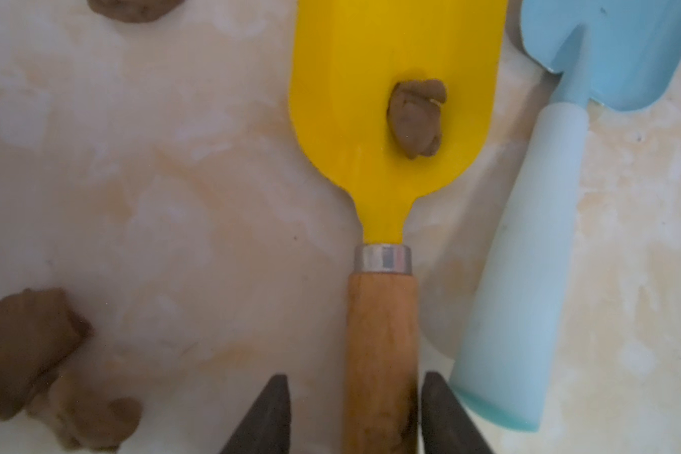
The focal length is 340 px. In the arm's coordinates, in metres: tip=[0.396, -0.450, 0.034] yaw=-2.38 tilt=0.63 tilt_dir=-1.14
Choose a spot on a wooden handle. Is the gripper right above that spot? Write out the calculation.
Wooden handle: at (380, 319)
Spot straight below the gripper: (354, 392)
Error right in the picture: about 0.006 m
Error up in the picture: about 0.019 m
Picture right, in the arm's axes = (cos(yaw), sin(yaw)) = (cos(-2.38), sin(-2.38)) = (-0.724, -0.690)
Picture up, in the arm's axes = (-sin(yaw), cos(yaw)) = (0.690, -0.724)
Move = error right * picture right + error up * picture up = 0.006 * (-0.724, -0.690) + 0.019 * (0.690, -0.724) = (0.009, -0.018) m
Goal = tip + move = (0.396, -0.450) + (0.009, -0.018) = (0.405, -0.468) m
Length of the move = sqrt(0.009^2 + (-0.018)^2) = 0.02012 m
Lined up (within 0.02 m)? 0.02012 >= 0.02, so no
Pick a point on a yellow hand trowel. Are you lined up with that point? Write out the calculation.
Yellow hand trowel: at (399, 32)
Spot straight below the gripper: (354, 392)
Error right in the picture: about 0.015 m
Error up in the picture: about 0.103 m
Picture right, in the arm's axes = (cos(yaw), sin(yaw)) = (cos(-2.38), sin(-2.38)) = (-0.724, -0.690)
Picture up, in the arm's axes = (-sin(yaw), cos(yaw)) = (0.690, -0.724)
Move = error right * picture right + error up * picture up = 0.015 * (-0.724, -0.690) + 0.103 * (0.690, -0.724) = (0.060, -0.085) m
Goal = tip + move = (0.396, -0.450) + (0.060, -0.085) = (0.456, -0.535) m
Length of the move = sqrt(0.060^2 + (-0.085)^2) = 0.104 m
Lined up (within 0.02 m)? 0.104 >= 0.02, so no
